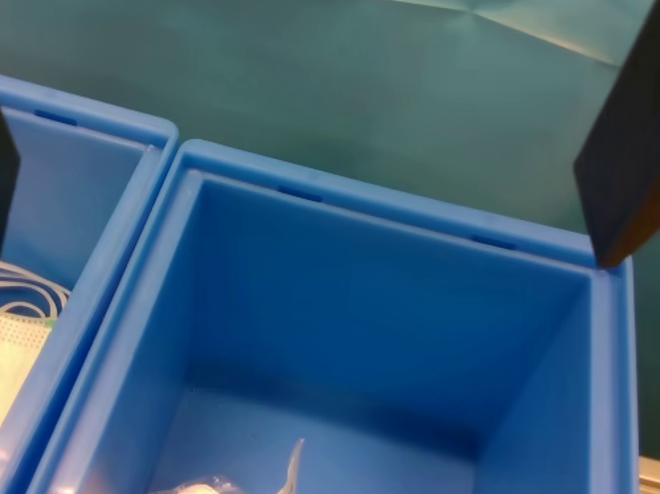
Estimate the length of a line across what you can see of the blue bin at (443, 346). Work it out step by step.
Real size ≈ 16.2 cm
Opposite edges: (88, 358), (634, 358)
Size in pixels = 634 - 88 = 546 px
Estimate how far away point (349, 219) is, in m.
0.27
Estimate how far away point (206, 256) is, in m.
0.30
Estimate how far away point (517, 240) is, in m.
0.27
